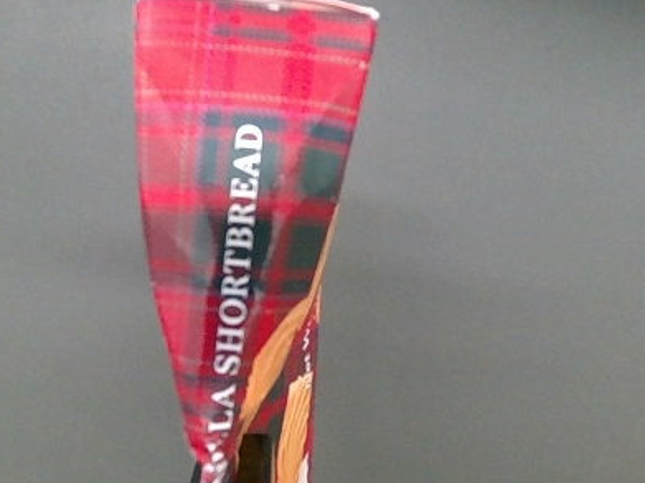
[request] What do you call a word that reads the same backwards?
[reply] A palindrome
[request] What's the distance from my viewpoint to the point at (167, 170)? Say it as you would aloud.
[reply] Four inches
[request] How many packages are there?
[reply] Just one
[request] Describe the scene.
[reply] A red tartan shortbread package is seen close up against a plain grey background. White lettering runs up its side, and there are tan shapes near its lower right. A dark object, likely part of the gripper, is at the bottom edge.
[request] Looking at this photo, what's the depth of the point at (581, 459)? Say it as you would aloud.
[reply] Twenty-five inches
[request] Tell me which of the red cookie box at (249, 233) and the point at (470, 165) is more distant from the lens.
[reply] The point at (470, 165)
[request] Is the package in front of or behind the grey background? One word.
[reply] Front
